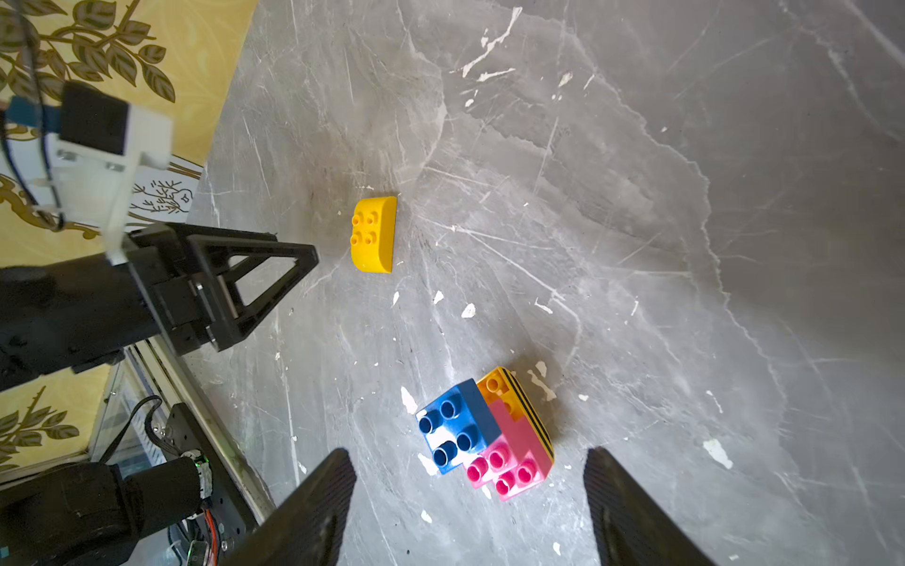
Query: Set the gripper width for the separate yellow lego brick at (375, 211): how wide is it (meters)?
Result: Close to 0.037 m.
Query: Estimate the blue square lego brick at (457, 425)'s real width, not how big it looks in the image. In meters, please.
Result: Just about 0.036 m.
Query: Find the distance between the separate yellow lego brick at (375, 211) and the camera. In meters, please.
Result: Close to 0.269 m.
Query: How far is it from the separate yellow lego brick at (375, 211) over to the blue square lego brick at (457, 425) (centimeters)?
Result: Approximately 18.0 cm.
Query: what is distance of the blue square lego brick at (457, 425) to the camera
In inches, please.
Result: Approximately 6.3 in.
